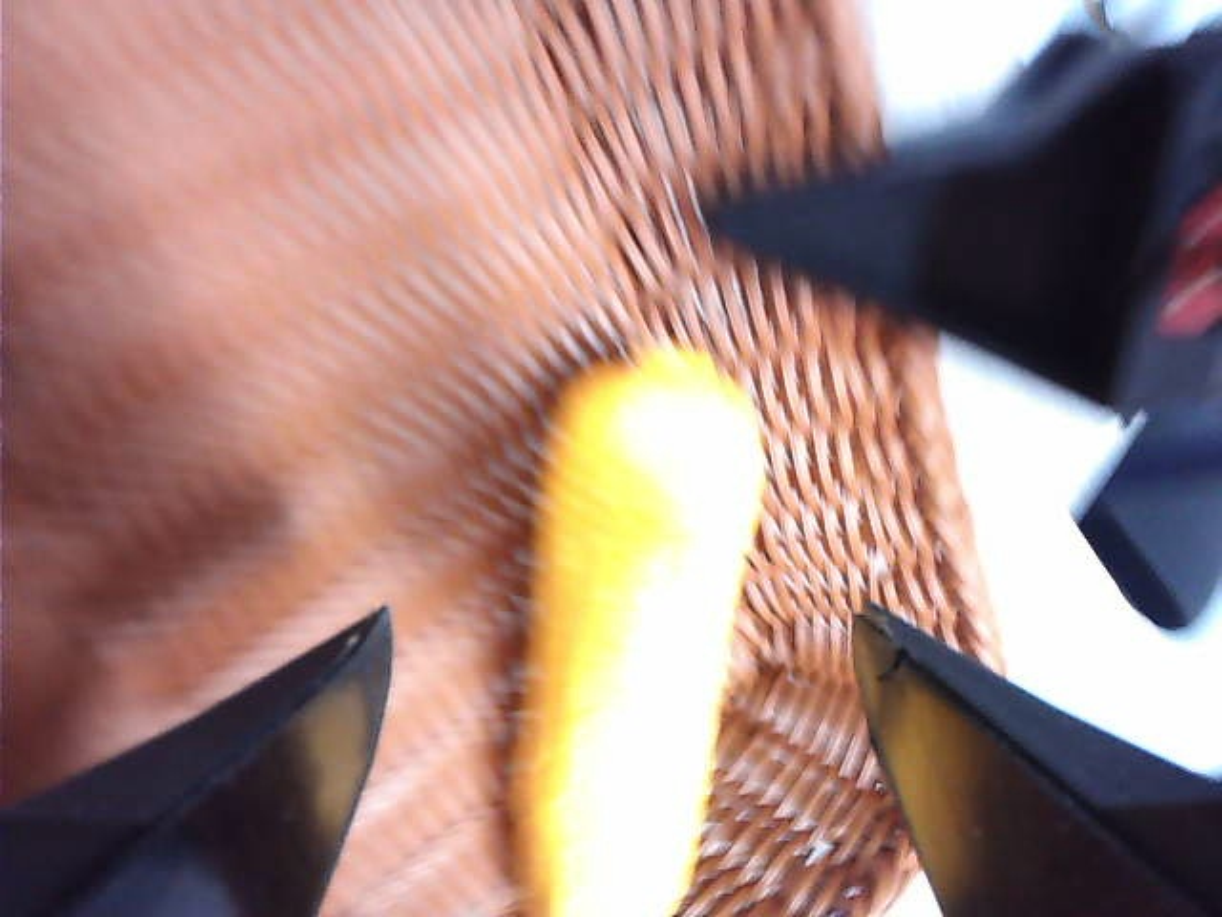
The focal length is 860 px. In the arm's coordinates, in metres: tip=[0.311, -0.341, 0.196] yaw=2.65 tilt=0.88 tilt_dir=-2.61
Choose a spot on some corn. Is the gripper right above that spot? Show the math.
Corn: at (631, 633)
Going straight down, the gripper lands at: (431, 685)
Error right in the image ~ 0.029 m
Error up in the image ~ 0.009 m
Image right, in the arm's axes = (cos(yaw), sin(yaw)) = (cos(2.65), sin(2.65)) = (-0.882, 0.472)
Image up, in the arm's axes = (-sin(yaw), cos(yaw)) = (-0.472, -0.882)
Move = error right * image right + error up * image up = 0.029 * (-0.882, 0.472) + 0.009 * (-0.472, -0.882) = (-0.030, 0.006) m
Goal = tip + move = (0.311, -0.341) + (-0.030, 0.006) = (0.281, -0.335) m
Distance to move = sqrt((-0.030)**2 + 0.006**2) = 0.031 m
Lined up (within 0.02 m)? 0.031 >= 0.02, so no
